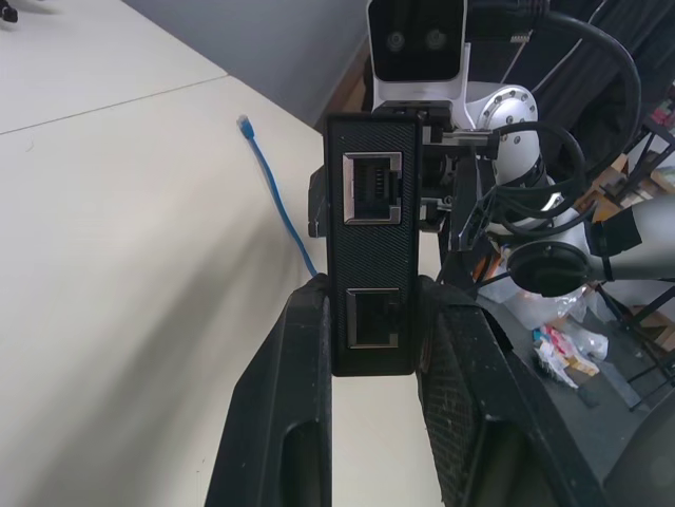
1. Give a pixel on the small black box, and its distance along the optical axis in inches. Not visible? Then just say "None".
(371, 242), 4 in
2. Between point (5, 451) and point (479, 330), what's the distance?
Roughly 7 in
